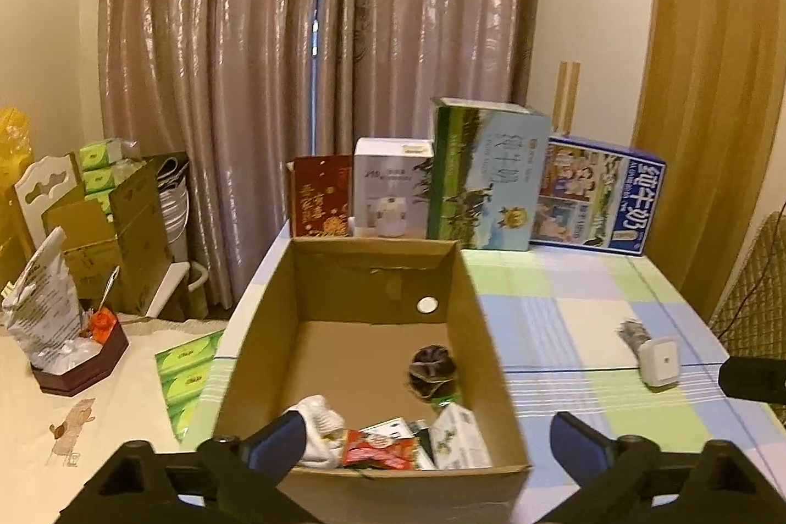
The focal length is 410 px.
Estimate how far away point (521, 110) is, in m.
0.662
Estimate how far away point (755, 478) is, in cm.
6.3
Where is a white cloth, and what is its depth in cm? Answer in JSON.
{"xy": [325, 428], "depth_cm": 35.3}
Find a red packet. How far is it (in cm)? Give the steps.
Pixel: (364, 450)
Edge pixels: (345, 447), (415, 454)
Apparent span = sqrt((415 - 345)**2 + (454 - 447)**2) = 70 px
Actual span ~ 6.3 cm
Distance = focal length * actual span / apparent span = 410 * 6.3 / 70 = 36.9 cm
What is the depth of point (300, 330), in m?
0.543
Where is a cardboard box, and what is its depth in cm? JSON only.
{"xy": [599, 192], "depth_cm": 76.0}
